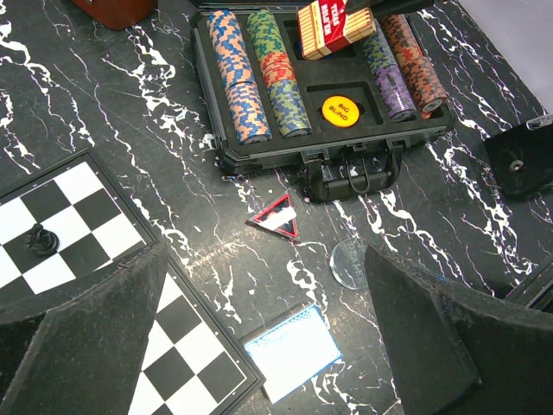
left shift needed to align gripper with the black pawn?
yes
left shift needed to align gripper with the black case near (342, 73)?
no
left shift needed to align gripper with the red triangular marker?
no
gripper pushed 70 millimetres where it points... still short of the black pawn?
yes
